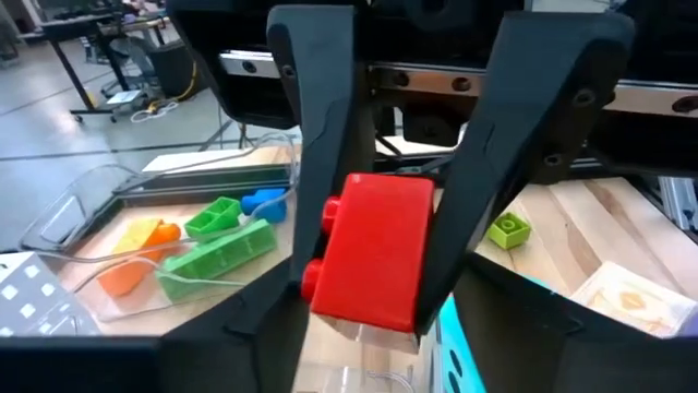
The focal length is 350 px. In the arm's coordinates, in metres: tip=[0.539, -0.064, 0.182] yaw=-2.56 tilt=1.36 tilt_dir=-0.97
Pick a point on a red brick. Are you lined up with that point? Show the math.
Red brick: pixel (375, 251)
Where the gripper would land if it went straight down: below the image
Error right in the image ≈ -0.003 m
Error up in the image ≈ -0.029 m (measured in the arm's xy plane; from this camera angle, the point appears above the landing spot)
Image right, in the arm's axes = (cos(yaw), sin(yaw)) = (cos(-2.56), sin(-2.56)) = (-0.836, -0.549)
Image up, in the arm's axes = (-sin(yaw), cos(yaw)) = (0.549, -0.836)
Move = error right × image right + error up × image up = -0.003 × (-0.836, -0.549) + (-0.029) × (0.549, -0.836) = (-0.013, 0.026) m
Goal = tip + move = (0.539, -0.064) + (-0.013, 0.026) = (0.526, -0.038) m
Length of the move = √((-0.013)² + 0.026²) = 0.029 m
Lined up (within 0.02 m)? 0.029 ≥ 0.02, so no
